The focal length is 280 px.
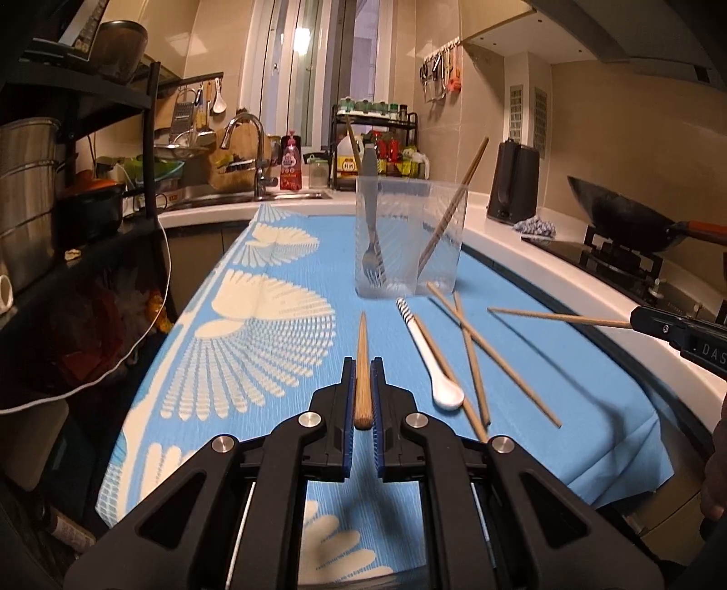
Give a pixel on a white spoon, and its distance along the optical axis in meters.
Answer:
(447, 393), 0.199 meters

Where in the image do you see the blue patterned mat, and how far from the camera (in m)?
(272, 363), 0.236 m

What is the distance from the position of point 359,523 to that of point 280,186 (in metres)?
1.299

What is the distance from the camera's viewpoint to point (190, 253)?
2.421 ft

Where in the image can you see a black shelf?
[113,111]

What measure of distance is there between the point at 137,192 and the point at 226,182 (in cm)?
55.1

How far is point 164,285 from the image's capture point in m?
0.713

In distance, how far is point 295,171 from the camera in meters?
1.150

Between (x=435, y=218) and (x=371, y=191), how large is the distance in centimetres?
9.2

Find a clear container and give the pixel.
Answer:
(409, 236)

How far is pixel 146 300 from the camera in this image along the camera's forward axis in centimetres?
70.0

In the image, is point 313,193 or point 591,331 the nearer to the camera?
point 591,331

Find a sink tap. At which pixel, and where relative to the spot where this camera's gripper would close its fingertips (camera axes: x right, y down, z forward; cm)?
(261, 155), offset (-44.2, -63.5, 90.5)

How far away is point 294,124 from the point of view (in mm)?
1218

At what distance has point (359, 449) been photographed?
16.4 centimetres

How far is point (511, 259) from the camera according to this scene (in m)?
0.446

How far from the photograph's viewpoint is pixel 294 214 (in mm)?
720

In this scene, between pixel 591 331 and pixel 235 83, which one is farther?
pixel 235 83

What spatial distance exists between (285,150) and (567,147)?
3.921 ft

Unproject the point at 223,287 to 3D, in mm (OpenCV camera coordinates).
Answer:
(-185, -10, 336)

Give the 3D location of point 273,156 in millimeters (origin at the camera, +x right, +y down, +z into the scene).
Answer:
(-426, -656, 1155)

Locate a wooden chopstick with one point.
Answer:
(362, 333)

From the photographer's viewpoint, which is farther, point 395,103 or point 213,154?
point 395,103
